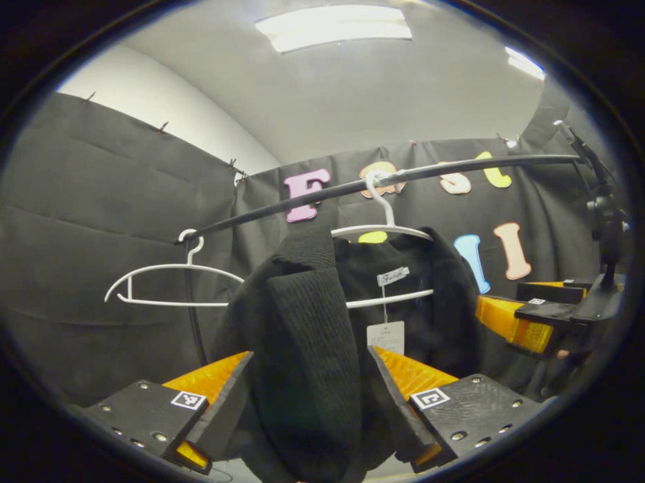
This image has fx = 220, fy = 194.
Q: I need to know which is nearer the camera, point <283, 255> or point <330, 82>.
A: point <283, 255>
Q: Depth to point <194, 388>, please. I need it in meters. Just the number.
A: 0.076
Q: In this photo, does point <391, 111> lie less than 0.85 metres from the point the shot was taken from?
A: No.
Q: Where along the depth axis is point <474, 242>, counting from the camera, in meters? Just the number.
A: 0.848
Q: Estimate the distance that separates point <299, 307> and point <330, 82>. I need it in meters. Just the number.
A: 2.566
